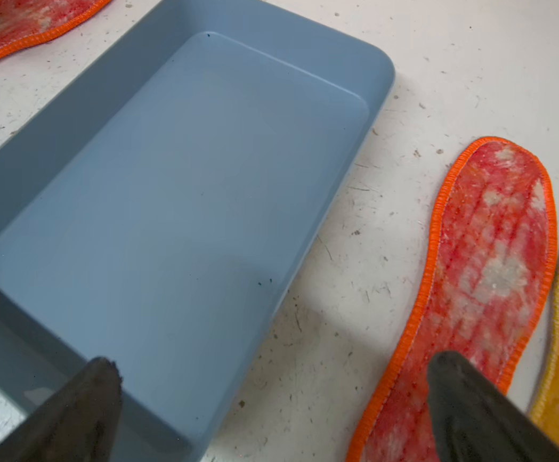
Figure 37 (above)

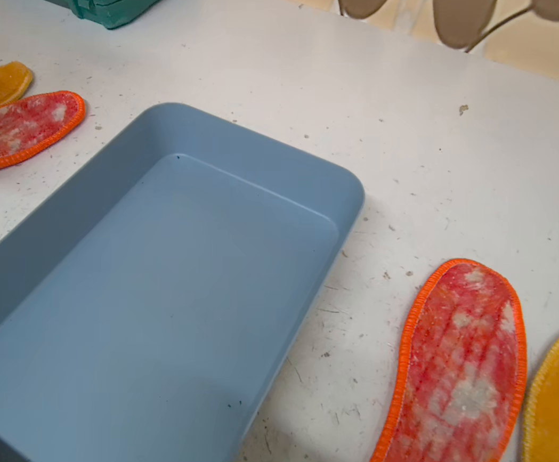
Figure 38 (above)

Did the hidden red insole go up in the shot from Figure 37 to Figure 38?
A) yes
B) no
B
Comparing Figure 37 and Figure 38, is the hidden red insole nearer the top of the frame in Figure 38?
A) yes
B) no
B
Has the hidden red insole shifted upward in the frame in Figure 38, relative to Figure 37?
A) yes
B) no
B
